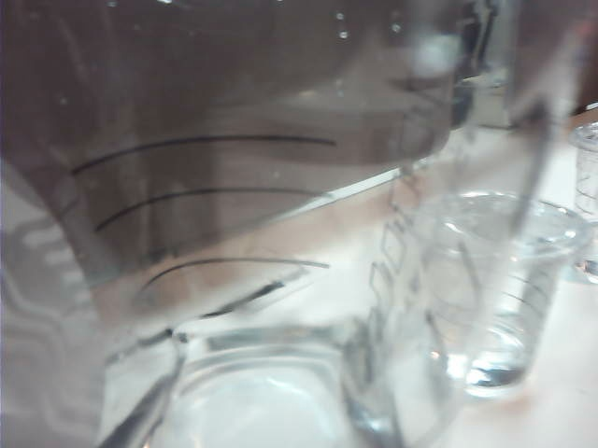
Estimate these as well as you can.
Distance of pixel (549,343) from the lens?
Approximately 30.7cm.
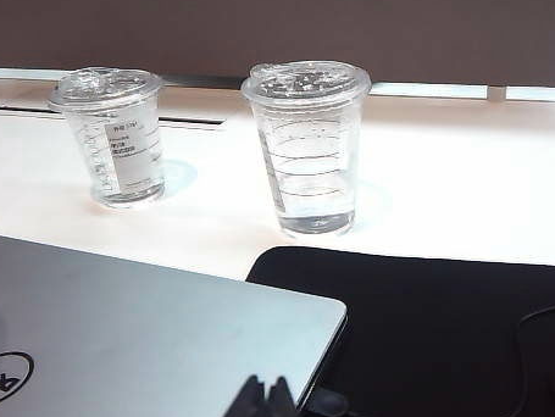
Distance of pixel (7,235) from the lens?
Approximately 49.4cm.
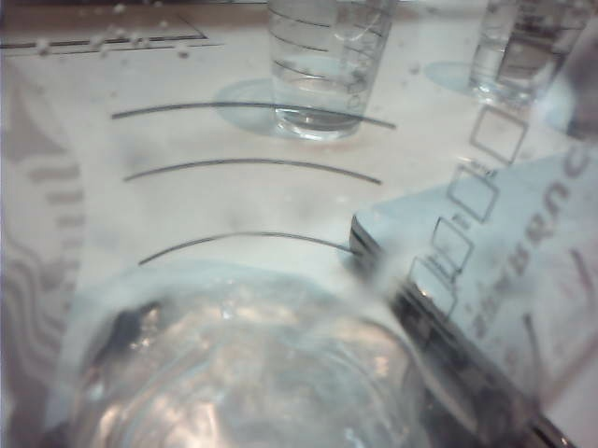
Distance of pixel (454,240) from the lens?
Approximately 16.7cm.
